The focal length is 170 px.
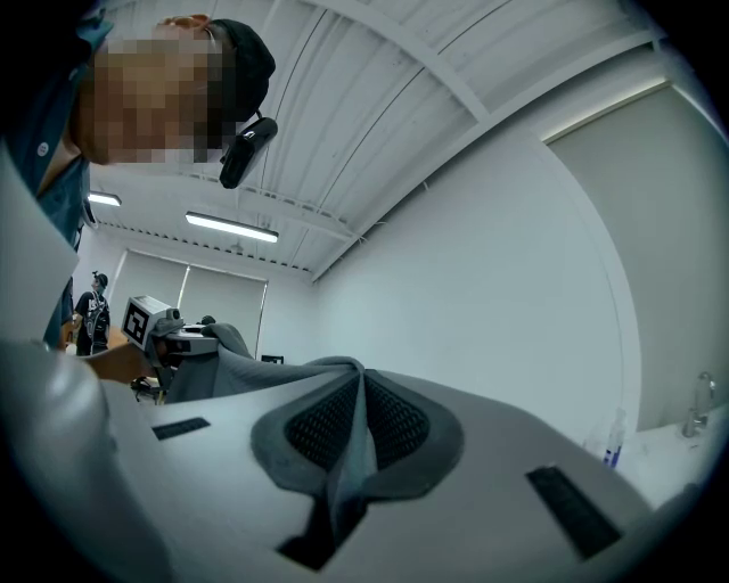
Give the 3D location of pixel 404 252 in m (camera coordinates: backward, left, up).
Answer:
(-1.480, -0.340, 0.340)

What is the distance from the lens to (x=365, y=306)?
1.867m

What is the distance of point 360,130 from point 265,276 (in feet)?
9.979

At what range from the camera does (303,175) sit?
143.1cm

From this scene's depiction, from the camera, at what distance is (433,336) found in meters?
1.087

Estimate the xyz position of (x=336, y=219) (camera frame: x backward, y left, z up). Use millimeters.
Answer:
(-1997, 363, 874)

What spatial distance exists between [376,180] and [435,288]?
3.803 ft

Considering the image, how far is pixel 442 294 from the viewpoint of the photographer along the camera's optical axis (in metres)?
1.086

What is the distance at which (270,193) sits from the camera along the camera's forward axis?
5.150ft

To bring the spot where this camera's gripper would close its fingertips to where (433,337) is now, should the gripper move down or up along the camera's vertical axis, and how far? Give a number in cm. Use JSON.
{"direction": "down", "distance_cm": 26.1}

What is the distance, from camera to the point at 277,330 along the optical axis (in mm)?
2966

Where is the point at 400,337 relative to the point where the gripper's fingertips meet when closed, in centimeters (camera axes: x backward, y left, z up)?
(-123.7, -28.0, -32.5)

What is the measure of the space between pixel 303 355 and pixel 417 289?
103.25 inches

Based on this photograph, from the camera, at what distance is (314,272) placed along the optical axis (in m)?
3.466

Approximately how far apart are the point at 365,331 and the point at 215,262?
3123 millimetres

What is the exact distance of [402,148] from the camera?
1.153 metres

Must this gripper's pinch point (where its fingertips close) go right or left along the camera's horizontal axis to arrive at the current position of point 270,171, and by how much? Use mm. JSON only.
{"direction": "left", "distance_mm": 915}

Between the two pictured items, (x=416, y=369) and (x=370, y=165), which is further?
(x=370, y=165)

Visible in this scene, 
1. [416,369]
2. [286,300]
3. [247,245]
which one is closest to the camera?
[416,369]

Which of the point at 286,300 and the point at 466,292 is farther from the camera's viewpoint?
the point at 286,300

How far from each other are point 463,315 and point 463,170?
1.069 metres

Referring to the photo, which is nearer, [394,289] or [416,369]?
[416,369]

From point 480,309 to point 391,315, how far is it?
0.763m

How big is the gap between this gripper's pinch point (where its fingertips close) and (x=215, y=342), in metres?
0.272

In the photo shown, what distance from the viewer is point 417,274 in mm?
1311

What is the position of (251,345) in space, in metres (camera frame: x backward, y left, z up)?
(-2.760, 2.127, -1.015)

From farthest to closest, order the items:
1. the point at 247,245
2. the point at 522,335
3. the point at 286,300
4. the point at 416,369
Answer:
1. the point at 286,300
2. the point at 247,245
3. the point at 416,369
4. the point at 522,335
